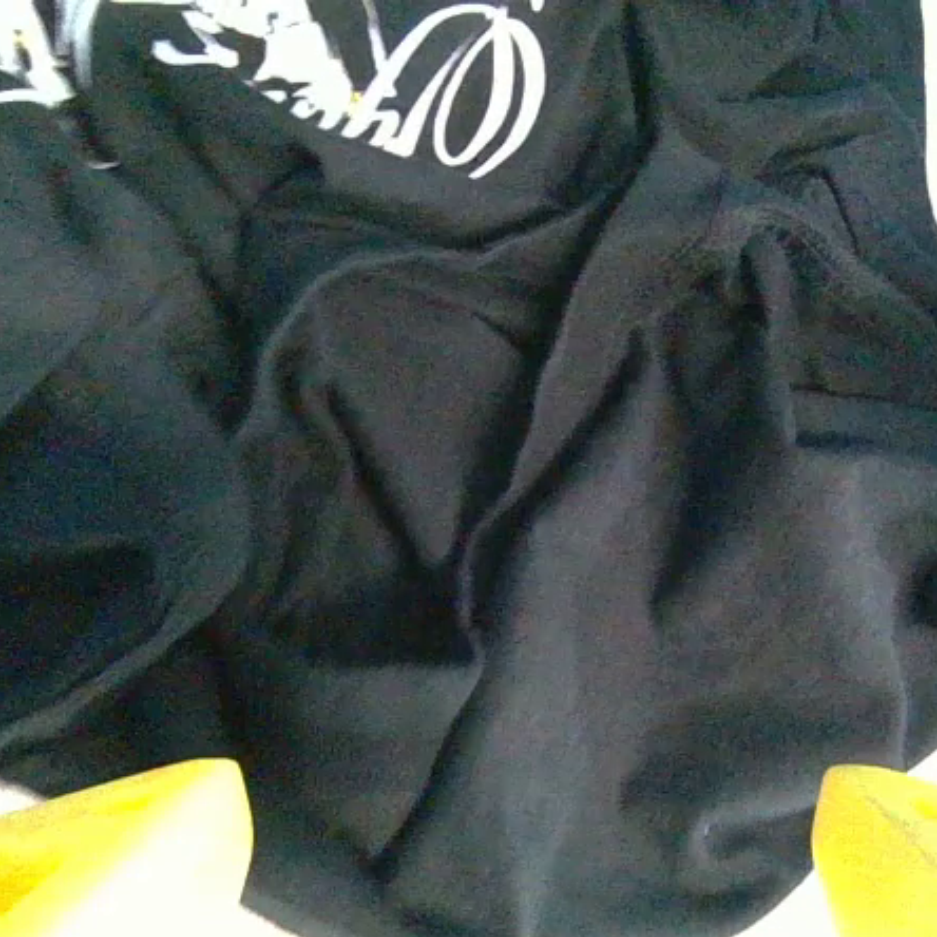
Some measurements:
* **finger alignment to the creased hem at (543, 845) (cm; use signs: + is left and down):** -0.3, +7.8
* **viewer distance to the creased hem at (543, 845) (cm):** 18.3
